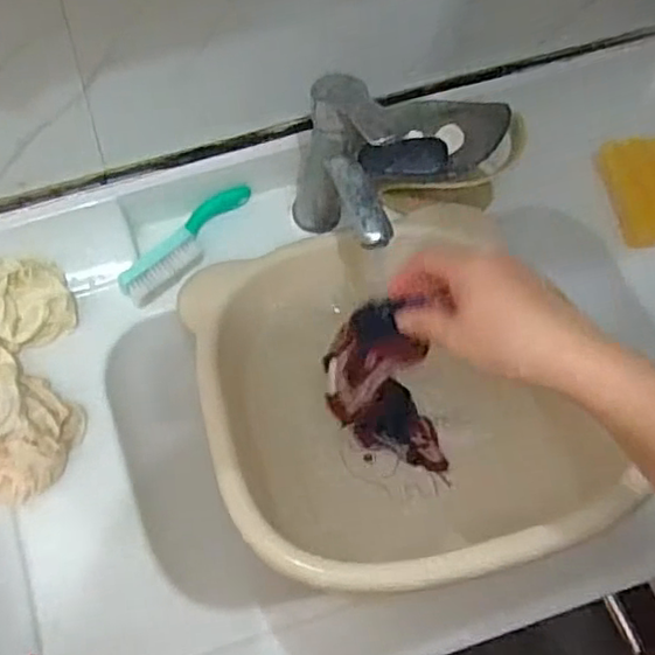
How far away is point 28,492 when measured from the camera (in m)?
0.569

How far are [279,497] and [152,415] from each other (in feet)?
0.478

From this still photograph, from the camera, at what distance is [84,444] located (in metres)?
0.611

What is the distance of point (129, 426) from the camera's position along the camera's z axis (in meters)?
0.641

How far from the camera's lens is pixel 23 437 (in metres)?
0.548

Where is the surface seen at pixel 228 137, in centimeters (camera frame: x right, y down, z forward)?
(-9.7, -18.1, 68.1)

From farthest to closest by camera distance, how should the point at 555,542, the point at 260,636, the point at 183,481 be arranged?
the point at 183,481, the point at 260,636, the point at 555,542

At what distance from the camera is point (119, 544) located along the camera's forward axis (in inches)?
22.89

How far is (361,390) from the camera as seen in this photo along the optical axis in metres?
0.592

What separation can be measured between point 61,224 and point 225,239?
162mm

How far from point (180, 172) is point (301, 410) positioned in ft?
0.845

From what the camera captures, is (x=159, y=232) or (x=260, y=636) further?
(x=159, y=232)

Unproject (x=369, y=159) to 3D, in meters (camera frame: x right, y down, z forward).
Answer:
(0.036, -0.160, 0.701)

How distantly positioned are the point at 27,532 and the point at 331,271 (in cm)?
36.8

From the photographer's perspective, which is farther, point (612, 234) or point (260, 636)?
point (612, 234)

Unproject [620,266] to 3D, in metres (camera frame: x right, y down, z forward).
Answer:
(0.275, -0.060, 0.755)

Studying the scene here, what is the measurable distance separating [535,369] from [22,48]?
41.8cm

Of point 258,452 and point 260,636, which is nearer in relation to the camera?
point 260,636

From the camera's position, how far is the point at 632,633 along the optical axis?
128.3 centimetres

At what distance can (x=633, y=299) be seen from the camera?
74.9cm

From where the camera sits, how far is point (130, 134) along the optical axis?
0.628 metres

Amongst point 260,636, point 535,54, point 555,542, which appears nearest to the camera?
point 555,542

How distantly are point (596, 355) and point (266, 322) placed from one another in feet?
1.120
